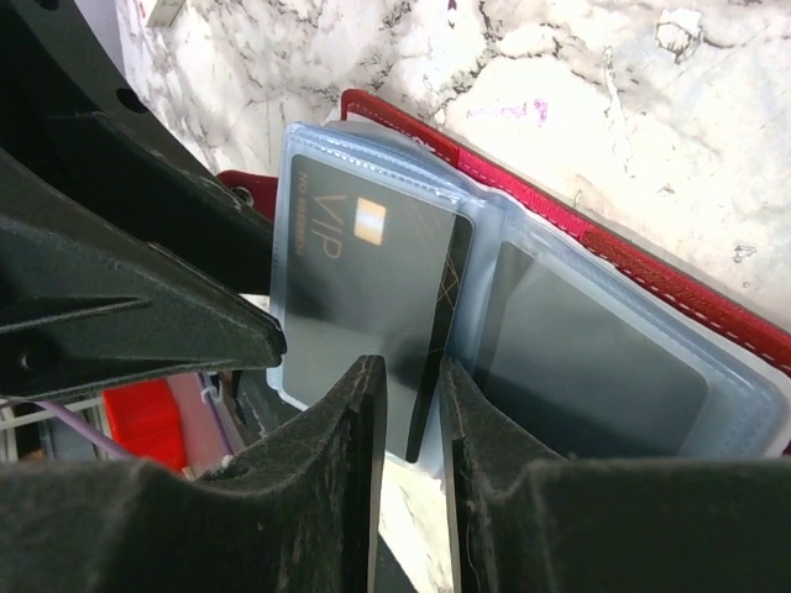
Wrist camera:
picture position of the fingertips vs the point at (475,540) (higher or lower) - Higher.
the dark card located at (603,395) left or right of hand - Right.
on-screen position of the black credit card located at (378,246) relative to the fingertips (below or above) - Above.
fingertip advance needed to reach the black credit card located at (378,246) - 1.9 cm.
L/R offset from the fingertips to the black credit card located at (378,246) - Left 0.8 cm.
